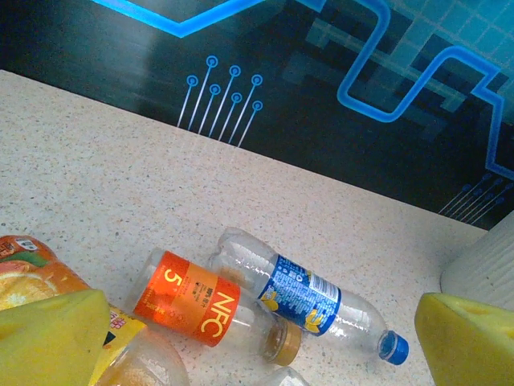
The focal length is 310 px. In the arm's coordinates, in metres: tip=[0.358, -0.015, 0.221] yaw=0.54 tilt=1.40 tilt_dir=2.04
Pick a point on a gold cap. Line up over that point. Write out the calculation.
Gold cap: at (286, 355)
Going straight down, the gripper lands: below the image
Offset right in the image ≈ 0.106 m
Offset up in the image ≈ 0.081 m
Image right, in the arm's axes = (cos(yaw), sin(yaw)) = (cos(0.54), sin(0.54)) = (0.858, 0.514)
Image up, in the arm's axes = (-sin(yaw), cos(yaw)) = (-0.514, 0.858)
Move = offset right × image right + offset up × image up = 0.106 × (0.858, 0.514) + 0.081 × (-0.514, 0.858) = (0.049, 0.124) m
New position = tip + move = (0.358, -0.015) + (0.049, 0.124) = (0.407, 0.109) m
Length of the move = √(0.049² + 0.124²) = 0.133 m
Already lined up (within 0.02 m)? 0.133 ≥ 0.02, so no
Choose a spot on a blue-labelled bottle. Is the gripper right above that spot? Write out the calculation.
Blue-labelled bottle: at (334, 314)
Going straight down, the gripper lands: below the image
Offset right in the image ≈ 0.150 m
Offset up in the image ≈ 0.121 m
Image right, in the arm's axes = (cos(yaw), sin(yaw)) = (cos(0.54), sin(0.54)) = (0.858, 0.514)
Image up, in the arm's axes = (-sin(yaw), cos(yaw)) = (-0.514, 0.858)
Move = offset right × image right + offset up × image up = 0.150 × (0.858, 0.514) + 0.121 × (-0.514, 0.858) = (0.067, 0.181) m
New position = tip + move = (0.358, -0.015) + (0.067, 0.181) = (0.425, 0.166) m
Length of the move = √(0.067² + 0.181²) = 0.193 m
Lined up (within 0.02 m)? 0.193 ≥ 0.02, so no
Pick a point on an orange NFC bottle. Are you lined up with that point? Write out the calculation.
Orange NFC bottle: at (175, 293)
Going straight down, the gripper lands: below the image
Offset right in the image ≈ -0.007 m
Offset up in the image ≈ 0.095 m
Image right, in the arm's axes = (cos(yaw), sin(yaw)) = (cos(0.54), sin(0.54)) = (0.858, 0.514)
Image up, in the arm's axes = (-sin(yaw), cos(yaw)) = (-0.514, 0.858)
Move = offset right × image right + offset up × image up = -0.007 × (0.858, 0.514) + 0.095 × (-0.514, 0.858) = (-0.055, 0.078) m
New position = tip + move = (0.358, -0.015) + (-0.055, 0.078) = (0.303, 0.063) m
Length of the move = √((-0.055)² + 0.078²) = 0.095 m
Lined up (within 0.02 m)? 0.095 ≥ 0.02, so no
